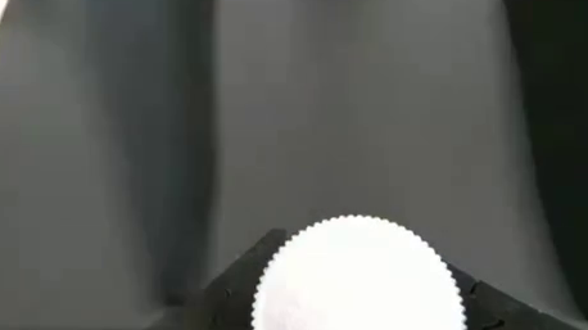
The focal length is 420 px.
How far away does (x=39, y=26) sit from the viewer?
384 millimetres

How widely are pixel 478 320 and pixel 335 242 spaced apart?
0.02 m

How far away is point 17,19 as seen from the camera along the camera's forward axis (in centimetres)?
39.0

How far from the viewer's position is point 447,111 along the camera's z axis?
0.993 ft

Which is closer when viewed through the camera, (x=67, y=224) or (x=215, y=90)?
(x=67, y=224)

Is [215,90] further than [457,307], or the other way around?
[215,90]

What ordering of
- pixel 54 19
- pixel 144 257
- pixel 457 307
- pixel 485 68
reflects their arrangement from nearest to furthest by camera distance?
pixel 457 307 → pixel 144 257 → pixel 485 68 → pixel 54 19

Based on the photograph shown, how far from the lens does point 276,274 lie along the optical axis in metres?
0.06

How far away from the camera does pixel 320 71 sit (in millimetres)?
330

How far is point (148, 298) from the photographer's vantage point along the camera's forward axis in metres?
0.25

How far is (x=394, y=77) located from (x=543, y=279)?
0.561 feet

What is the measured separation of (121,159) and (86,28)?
0.509 ft

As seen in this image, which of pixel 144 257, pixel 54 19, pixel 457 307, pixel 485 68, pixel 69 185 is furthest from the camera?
pixel 54 19

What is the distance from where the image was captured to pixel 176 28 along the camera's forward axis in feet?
1.21

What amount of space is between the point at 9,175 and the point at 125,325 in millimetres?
154

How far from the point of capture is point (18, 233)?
0.913 feet

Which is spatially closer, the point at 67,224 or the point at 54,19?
the point at 67,224

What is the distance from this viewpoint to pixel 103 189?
0.29 meters

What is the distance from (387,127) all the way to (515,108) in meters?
0.09

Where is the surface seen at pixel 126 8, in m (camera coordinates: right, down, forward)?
(-0.157, -0.147, 0.387)

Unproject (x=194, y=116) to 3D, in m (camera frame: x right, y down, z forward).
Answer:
(-0.077, -0.037, 0.318)

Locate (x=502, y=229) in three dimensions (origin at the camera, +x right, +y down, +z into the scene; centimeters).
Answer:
(12.9, 4.0, 25.6)

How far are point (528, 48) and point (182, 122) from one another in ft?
0.91
